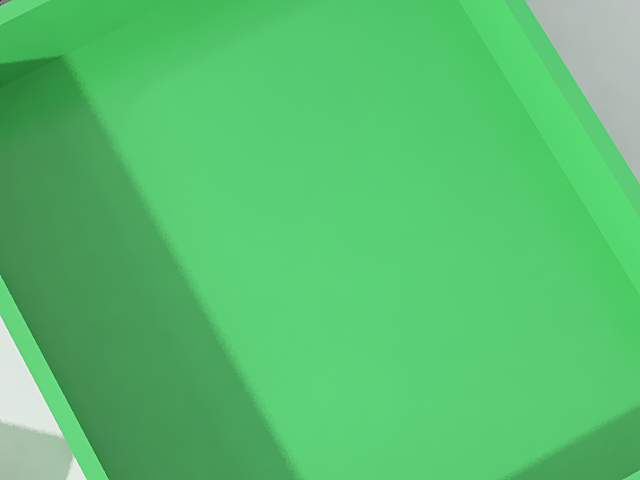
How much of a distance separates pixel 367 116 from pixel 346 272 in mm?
57

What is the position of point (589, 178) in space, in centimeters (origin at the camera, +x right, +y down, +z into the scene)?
(8.9, -2.0, 71.4)

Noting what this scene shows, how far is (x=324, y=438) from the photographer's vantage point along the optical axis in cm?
71.2

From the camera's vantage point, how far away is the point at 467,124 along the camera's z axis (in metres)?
0.74

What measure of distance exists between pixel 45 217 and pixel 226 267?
2.53 inches

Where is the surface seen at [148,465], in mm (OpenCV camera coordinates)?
(-57, 74, 709)

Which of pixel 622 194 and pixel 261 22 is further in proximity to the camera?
pixel 261 22

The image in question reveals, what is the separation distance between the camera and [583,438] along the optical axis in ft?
2.34

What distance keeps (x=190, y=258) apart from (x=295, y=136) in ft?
0.18

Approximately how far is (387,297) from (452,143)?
6.0cm

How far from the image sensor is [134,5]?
2.437ft

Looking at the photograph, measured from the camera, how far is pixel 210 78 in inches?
29.45

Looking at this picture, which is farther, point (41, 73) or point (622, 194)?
point (41, 73)

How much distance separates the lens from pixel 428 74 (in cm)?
74.9

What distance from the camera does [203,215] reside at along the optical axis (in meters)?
0.73

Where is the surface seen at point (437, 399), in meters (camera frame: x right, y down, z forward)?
(0.039, 0.053, 0.716)

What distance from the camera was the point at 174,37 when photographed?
752 mm

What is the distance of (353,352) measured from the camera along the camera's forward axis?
0.72m

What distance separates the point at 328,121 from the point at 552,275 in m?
0.09

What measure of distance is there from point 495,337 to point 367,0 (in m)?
0.13
